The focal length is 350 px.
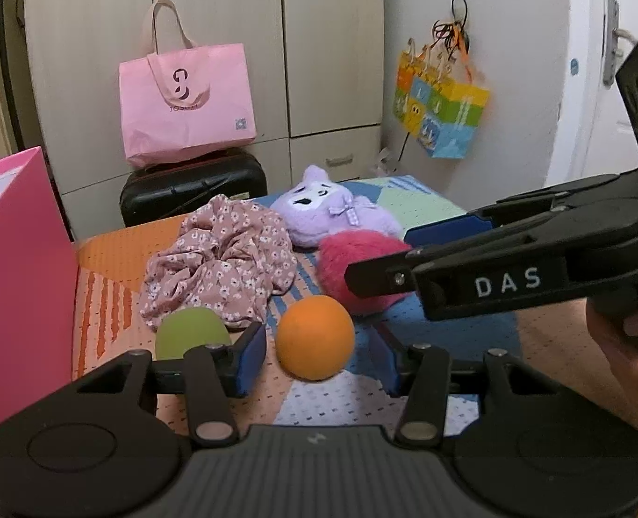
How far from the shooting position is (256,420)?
15.7 cm

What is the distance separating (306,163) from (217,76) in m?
0.44

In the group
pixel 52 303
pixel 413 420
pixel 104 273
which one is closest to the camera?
pixel 413 420

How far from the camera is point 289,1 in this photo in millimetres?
776

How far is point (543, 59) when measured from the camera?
51.3cm

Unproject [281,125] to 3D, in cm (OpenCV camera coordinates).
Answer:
(-11.2, -39.6, 98.3)

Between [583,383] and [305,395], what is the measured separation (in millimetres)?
168

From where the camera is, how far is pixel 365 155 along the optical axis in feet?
3.90

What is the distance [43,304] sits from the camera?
15.4 centimetres

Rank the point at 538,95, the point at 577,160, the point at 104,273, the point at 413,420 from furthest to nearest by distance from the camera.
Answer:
the point at 577,160 → the point at 538,95 → the point at 104,273 → the point at 413,420

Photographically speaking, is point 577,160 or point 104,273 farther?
point 577,160

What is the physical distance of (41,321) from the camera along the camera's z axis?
5.70 inches

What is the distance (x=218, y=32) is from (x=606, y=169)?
1.09 meters

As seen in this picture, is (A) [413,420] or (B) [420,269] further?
(B) [420,269]

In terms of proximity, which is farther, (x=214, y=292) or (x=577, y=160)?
(x=577, y=160)

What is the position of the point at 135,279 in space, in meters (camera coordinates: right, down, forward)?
(-0.142, 0.017, 0.244)

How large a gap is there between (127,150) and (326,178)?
0.60m

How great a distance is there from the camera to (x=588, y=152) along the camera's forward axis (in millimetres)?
608

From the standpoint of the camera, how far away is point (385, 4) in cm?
91.6

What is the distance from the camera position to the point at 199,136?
0.74m

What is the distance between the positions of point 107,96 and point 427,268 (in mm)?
920

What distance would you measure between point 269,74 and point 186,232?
81.2cm

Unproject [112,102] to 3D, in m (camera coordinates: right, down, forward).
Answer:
(-0.529, -0.399, 0.714)
